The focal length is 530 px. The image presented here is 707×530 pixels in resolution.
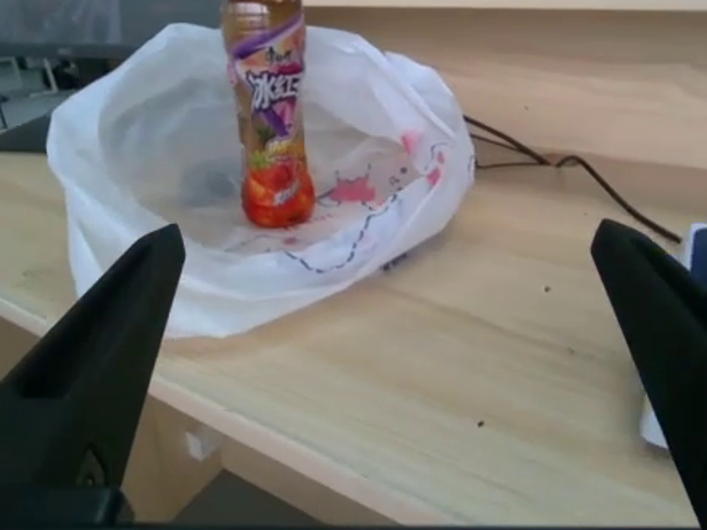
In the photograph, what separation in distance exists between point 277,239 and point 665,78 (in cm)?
43.6

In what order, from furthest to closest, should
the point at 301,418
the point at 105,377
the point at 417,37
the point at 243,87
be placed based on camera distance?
1. the point at 417,37
2. the point at 243,87
3. the point at 301,418
4. the point at 105,377

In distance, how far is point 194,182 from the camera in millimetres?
500

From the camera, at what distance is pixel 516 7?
477 mm

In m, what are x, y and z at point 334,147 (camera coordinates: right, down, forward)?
(-0.019, -0.120, 0.539)

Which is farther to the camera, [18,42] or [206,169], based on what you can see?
[18,42]

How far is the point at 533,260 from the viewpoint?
0.41 meters

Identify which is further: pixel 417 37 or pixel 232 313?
pixel 417 37

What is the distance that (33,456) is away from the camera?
0.213ft

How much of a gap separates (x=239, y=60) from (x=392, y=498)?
322 millimetres

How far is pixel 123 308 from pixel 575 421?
0.819ft

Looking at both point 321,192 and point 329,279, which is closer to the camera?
point 329,279

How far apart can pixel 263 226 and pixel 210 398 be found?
20.2 cm

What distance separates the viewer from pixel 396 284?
0.39m

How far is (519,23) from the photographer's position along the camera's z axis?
1.892 ft

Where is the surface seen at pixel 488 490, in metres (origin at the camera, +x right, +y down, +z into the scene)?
(0.062, 0.104, 0.241)

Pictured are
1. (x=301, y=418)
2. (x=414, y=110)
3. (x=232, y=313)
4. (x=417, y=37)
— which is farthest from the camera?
(x=417, y=37)

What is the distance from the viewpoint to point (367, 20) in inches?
25.70

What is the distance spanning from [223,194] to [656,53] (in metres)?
0.46

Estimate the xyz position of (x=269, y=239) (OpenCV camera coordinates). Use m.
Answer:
(-0.071, -0.022, 0.446)

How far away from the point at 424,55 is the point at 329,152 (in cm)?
21.3

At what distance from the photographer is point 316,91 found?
0.51m

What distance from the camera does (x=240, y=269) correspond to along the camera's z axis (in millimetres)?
377
